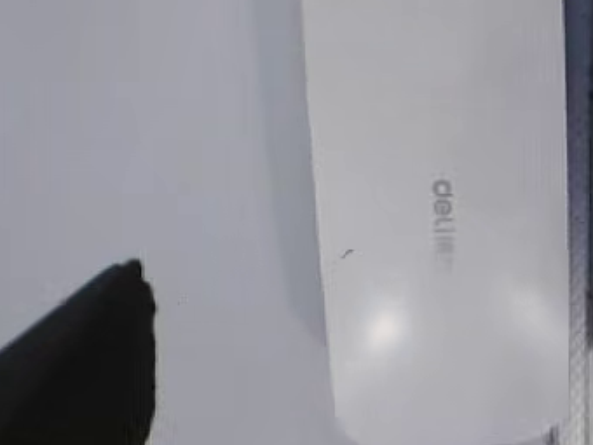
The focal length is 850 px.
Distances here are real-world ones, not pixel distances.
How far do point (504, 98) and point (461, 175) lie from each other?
23mm

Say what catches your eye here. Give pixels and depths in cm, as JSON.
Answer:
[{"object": "eraser", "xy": [436, 192], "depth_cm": 21.7}]

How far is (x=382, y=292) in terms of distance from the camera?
0.752ft

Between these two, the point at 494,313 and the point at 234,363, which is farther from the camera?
the point at 234,363

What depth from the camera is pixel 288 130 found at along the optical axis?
0.242 metres

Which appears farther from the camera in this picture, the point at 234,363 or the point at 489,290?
the point at 234,363

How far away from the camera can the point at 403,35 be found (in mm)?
204

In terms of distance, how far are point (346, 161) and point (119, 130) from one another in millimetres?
70

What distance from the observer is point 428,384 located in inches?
9.34

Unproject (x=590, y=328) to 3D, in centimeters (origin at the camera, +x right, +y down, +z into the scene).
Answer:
(8.8, 3.2, 25.4)

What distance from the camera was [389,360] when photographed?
237mm

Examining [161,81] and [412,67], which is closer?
[412,67]

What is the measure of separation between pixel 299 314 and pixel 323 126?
70 mm

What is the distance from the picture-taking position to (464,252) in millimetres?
222

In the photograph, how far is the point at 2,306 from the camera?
0.887ft

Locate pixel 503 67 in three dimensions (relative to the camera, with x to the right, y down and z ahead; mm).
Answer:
(51, -38, 204)

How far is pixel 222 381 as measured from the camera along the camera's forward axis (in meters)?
0.272

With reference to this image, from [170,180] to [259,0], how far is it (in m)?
0.058
